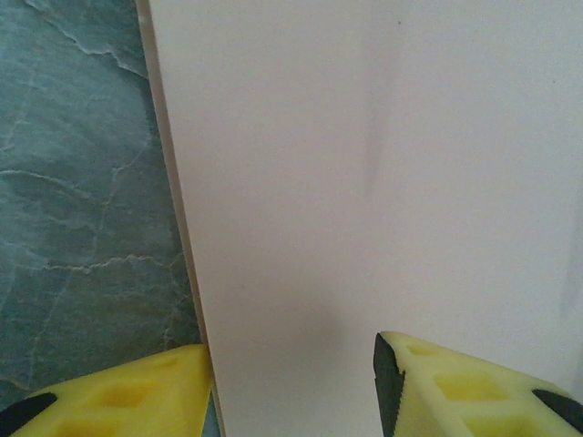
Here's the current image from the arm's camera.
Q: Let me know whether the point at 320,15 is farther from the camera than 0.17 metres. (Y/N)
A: N.
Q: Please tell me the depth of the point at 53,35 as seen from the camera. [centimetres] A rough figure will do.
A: ~8 centimetres.
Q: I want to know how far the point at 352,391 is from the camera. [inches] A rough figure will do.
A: ~5 inches.
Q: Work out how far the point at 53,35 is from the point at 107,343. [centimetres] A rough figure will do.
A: ~7 centimetres.
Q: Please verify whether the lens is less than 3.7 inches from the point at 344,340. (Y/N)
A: N.
